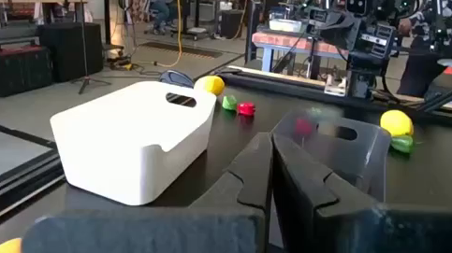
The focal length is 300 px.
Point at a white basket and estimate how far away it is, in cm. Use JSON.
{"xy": [116, 160], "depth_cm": 31.8}
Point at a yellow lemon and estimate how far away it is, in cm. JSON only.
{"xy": [395, 121], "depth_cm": 55.2}
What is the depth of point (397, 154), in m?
0.509
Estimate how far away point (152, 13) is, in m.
4.568
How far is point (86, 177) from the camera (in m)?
0.342
